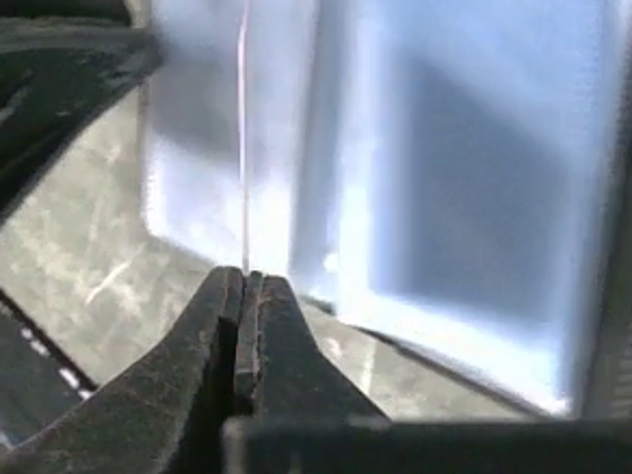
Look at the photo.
How far off is the point at 124,433 from whoever took this picture? (in centimetres) Format: JSON
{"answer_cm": 8.6}
How far are the point at 553,141 and the point at 161,245 from each other? (in centimetres) Format: JSON
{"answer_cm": 15.1}
What's the camera's distance to the point at 189,55? (in centimetres) Format: JSON
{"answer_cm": 24.0}
Figure out the depth difference between the point at 330,137 and the closer point at 553,141
(in centimetres) Format: JSON
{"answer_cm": 3.7}
Less than 50 cm between the lens and the point at 442,369? Format: JSON
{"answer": true}
Find the depth of the point at 273,135. (in centimetres) Format: JSON
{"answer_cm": 22.9}
I'd like to know the distance between the point at 273,135 and the point at 442,369. (in centimetres) Format: JSON
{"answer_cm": 7.0}
